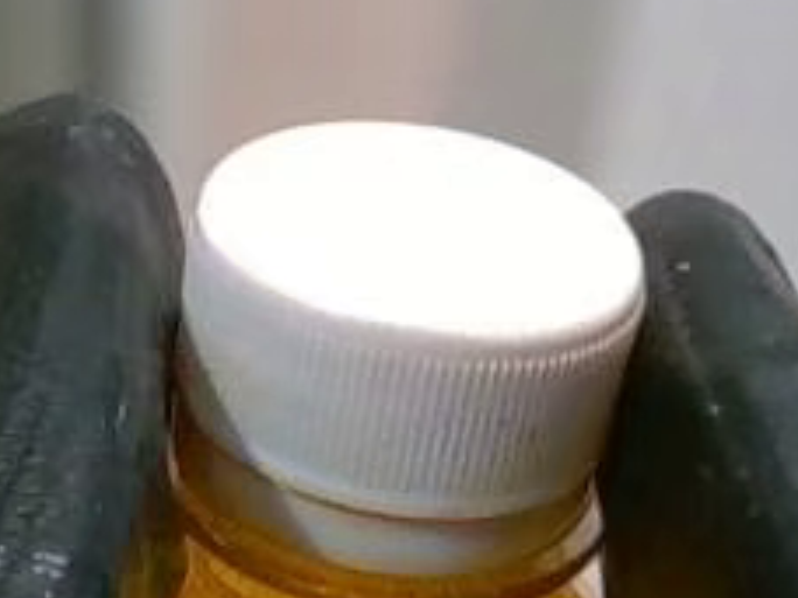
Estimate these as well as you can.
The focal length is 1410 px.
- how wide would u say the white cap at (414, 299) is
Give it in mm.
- 25mm
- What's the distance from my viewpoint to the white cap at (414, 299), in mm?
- 77mm
